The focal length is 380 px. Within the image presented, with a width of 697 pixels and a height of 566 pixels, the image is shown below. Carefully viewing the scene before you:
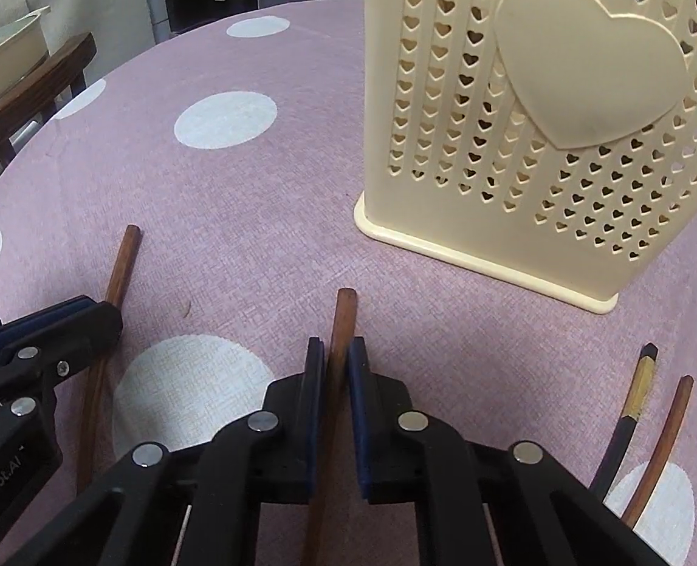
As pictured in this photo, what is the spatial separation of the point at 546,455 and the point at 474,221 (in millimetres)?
92

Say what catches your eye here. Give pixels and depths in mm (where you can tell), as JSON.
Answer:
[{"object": "thin brown chopstick", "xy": [666, 433]}, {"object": "black-and-yellow chopstick", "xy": [633, 402], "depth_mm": 115}]

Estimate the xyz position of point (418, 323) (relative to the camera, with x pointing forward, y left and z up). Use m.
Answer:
(0.140, -0.026, -0.016)

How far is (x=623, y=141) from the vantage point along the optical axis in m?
0.082

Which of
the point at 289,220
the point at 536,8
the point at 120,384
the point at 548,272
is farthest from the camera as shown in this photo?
the point at 289,220

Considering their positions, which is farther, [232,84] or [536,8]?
[232,84]

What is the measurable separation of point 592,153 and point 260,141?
0.171 metres

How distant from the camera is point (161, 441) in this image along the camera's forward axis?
4.32 inches

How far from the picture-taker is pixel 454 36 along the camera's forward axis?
3.15 inches

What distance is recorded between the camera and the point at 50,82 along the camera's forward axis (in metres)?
0.274

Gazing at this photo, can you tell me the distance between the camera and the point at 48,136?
0.694 feet

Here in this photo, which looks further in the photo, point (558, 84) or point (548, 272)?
point (548, 272)

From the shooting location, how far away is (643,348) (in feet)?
0.430

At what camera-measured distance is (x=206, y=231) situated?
0.160m

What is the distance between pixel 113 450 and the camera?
0.105m

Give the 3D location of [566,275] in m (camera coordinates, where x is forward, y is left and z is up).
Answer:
(0.138, -0.091, 0.002)

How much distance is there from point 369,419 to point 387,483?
18 millimetres

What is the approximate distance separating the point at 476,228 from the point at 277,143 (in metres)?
0.122
